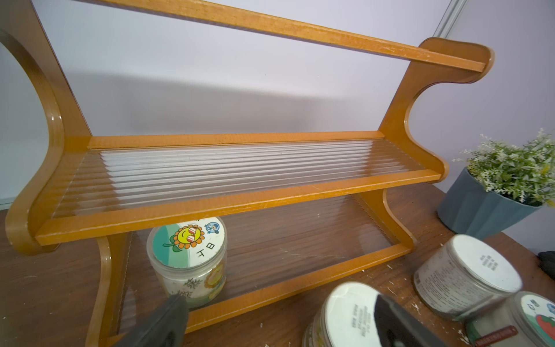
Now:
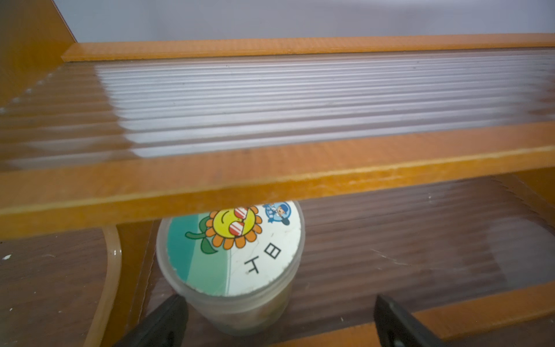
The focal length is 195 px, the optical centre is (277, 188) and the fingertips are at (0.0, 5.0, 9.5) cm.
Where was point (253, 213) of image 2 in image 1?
[199, 230]
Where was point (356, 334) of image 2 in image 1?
[262, 291]
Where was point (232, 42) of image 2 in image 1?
[188, 136]
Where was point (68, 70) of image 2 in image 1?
[92, 155]
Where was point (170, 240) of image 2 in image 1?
[154, 248]
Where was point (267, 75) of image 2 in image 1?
[207, 158]
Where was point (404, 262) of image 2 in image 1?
[297, 253]
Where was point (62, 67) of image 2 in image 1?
[87, 152]
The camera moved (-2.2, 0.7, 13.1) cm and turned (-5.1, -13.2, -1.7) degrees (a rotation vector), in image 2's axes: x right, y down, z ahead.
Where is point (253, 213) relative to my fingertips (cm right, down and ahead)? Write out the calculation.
In image 1: (199, 230)
Lens distortion: small
Without the rotation = (199, 230) rotated by (5.1, 13.2, 1.7) degrees = (247, 209)
Shift in x = 247 - 253 = -6 px, too small to triangulate
Depth ~ 11.6 cm
Right of the camera = (x - centre x) * depth / focal length = (253 - 277) * 11.6 / 195 = -1.4 cm
Down from the camera = (y - centre y) * depth / focal length = (213 - 188) * 11.6 / 195 = 1.5 cm
Offset = (right, down, depth) - fingertips = (-1.4, 1.5, 11.6) - (0.0, 5.0, 9.5) = (-1.4, -3.5, 2.1) cm
Between the fingers? no
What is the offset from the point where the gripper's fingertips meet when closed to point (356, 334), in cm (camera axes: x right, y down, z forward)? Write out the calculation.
In image 1: (262, 291)
Lens distortion: small
Without the rotation = (262, 291) rotated by (5.1, 13.2, 1.7) degrees = (304, 271)
Shift in y = 271 - 334 = -63 px
Pixels from centre = 271 - 188 = 83 px
Depth = (focal length * move down - pixels from centre * move ahead) / shift = (195 * 0.7 - 83 * 13.1) / (-63) = (136.5 - 1087.3) / (-63) = -950.8 / (-63) = 15.1 cm
Right of the camera ~ 6.1 cm
Down from the camera ~ 10.6 cm
Offset = (right, down, depth) - fingertips = (6.1, 10.6, 15.1) - (0.0, 5.0, 9.5) = (6.1, 5.6, 5.6) cm
Between the fingers? no
